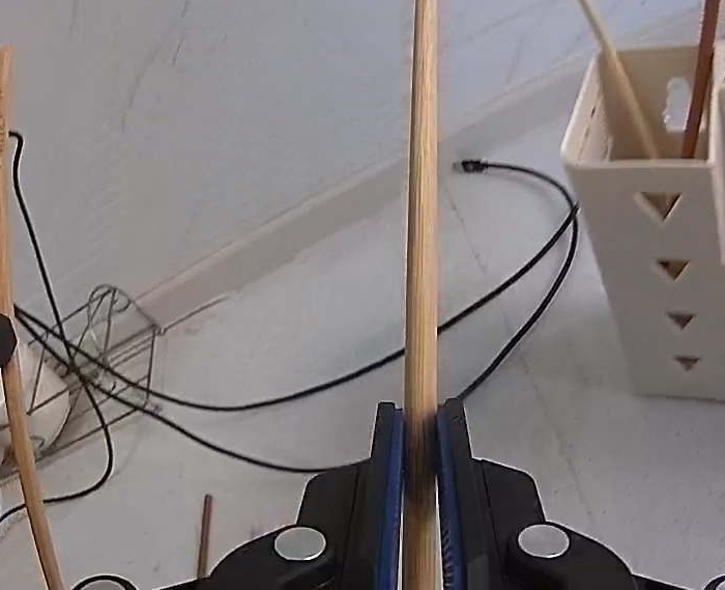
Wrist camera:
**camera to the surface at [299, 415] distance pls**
I'd estimate 0.441 metres.

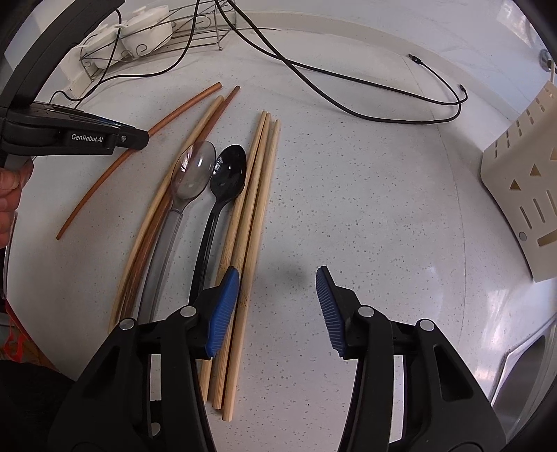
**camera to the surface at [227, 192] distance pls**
I'd estimate 0.144 metres.

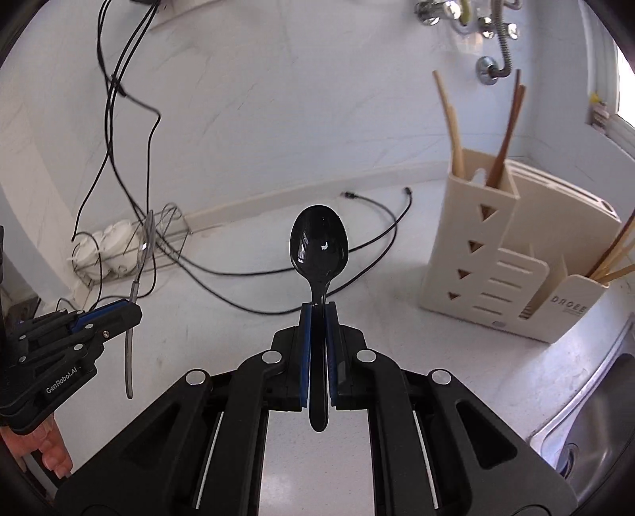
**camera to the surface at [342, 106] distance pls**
I'd estimate 0.350 metres.

